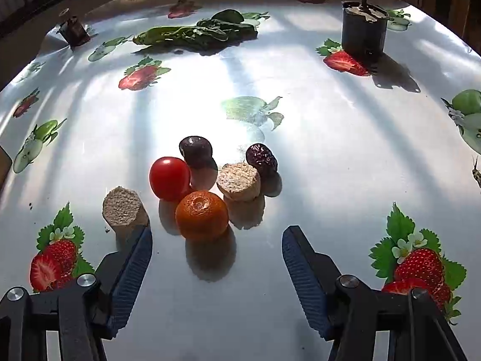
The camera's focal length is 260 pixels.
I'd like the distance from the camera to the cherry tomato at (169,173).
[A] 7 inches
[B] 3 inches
A
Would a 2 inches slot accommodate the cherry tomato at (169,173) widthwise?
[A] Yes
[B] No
A
